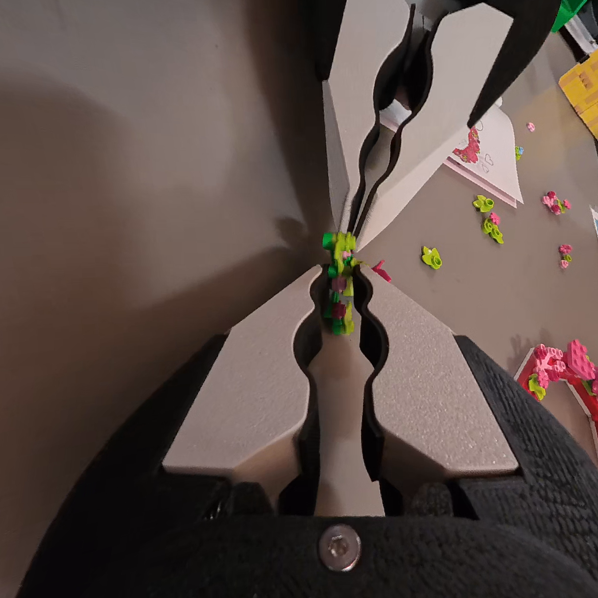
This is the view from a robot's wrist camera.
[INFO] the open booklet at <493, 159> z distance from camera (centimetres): 28.6
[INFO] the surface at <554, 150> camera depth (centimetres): 37.3
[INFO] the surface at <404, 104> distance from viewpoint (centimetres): 19.8
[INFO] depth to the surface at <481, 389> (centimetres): 7.5
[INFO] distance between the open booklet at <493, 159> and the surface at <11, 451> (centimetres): 34.1
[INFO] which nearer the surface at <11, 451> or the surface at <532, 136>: surface at <11, 451>
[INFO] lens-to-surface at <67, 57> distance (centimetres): 14.8
